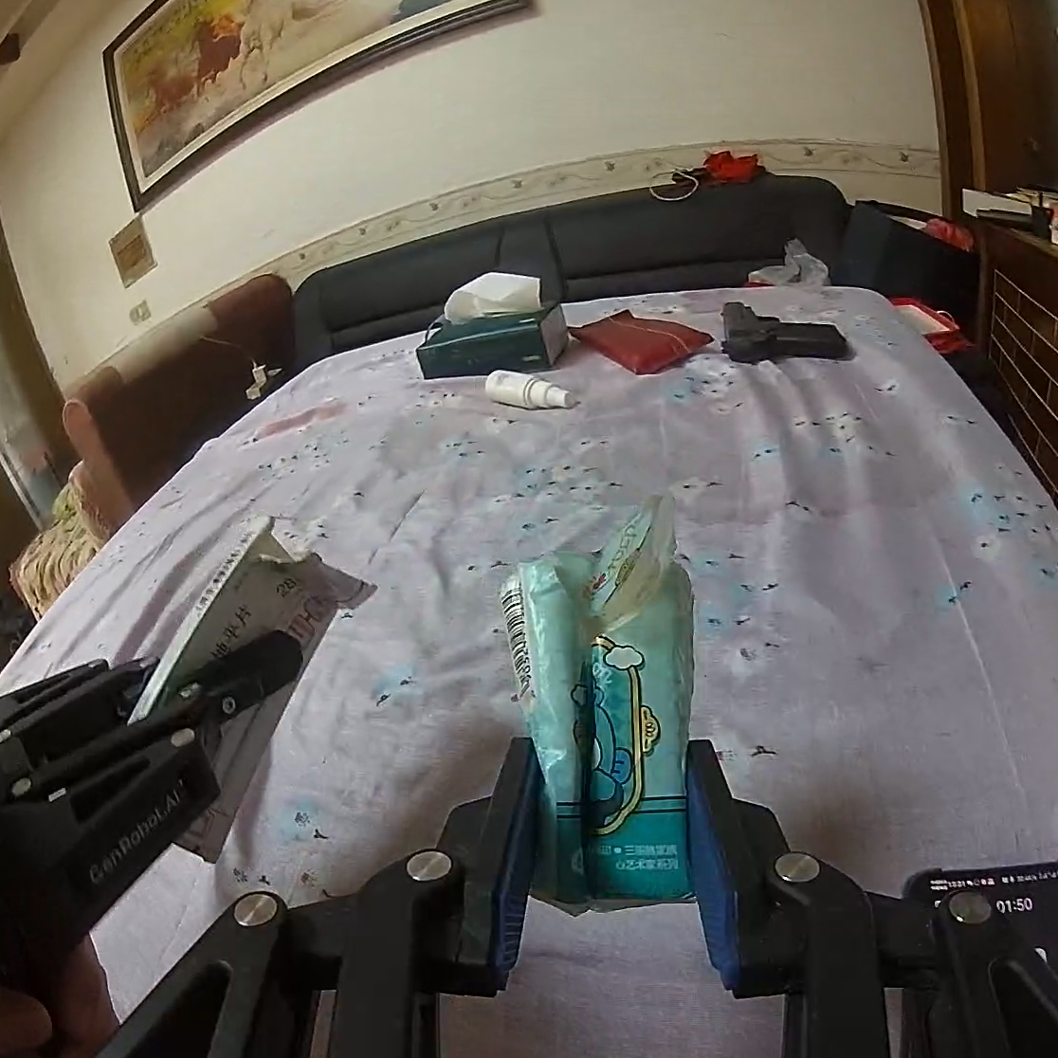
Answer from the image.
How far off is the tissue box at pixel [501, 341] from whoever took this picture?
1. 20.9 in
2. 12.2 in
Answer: 1
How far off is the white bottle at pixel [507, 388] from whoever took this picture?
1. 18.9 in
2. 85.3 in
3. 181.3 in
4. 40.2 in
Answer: 1
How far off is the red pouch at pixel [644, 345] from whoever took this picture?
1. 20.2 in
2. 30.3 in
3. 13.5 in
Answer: 1
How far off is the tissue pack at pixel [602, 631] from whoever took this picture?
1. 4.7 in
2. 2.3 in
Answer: 1
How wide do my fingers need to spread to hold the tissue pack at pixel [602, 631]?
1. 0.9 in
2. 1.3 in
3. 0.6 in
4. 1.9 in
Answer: 2
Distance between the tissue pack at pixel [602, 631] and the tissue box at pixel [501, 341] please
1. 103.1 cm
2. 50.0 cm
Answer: 2
